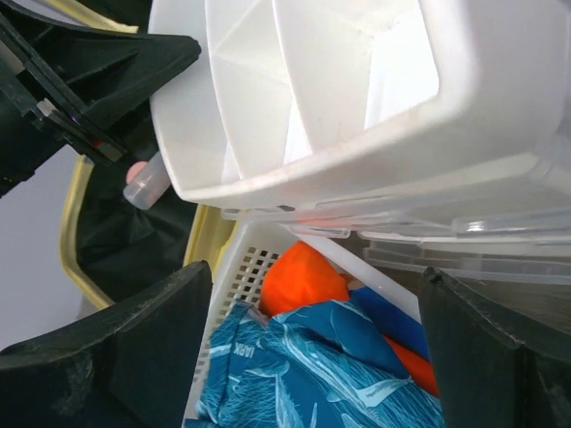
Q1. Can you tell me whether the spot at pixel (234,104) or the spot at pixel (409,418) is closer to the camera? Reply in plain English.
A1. the spot at pixel (409,418)

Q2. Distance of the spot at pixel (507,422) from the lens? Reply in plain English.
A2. Looks like 7.5 centimetres.

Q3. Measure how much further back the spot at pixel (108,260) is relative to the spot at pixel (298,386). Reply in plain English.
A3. About 43.2 centimetres further away.

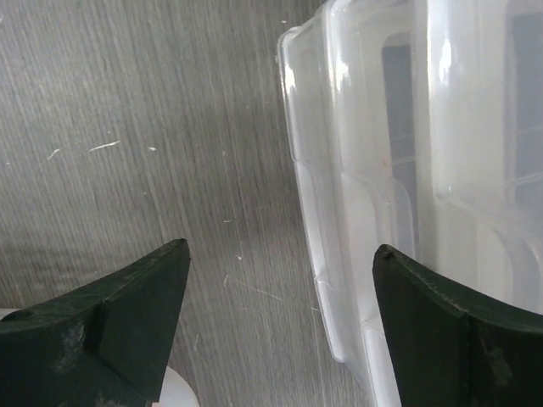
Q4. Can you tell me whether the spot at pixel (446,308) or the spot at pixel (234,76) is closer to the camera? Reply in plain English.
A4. the spot at pixel (446,308)

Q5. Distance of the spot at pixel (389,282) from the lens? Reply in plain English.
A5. Looks like 12.4 centimetres.

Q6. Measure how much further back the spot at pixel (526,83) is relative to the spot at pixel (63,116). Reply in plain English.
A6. About 6.7 centimetres further away.

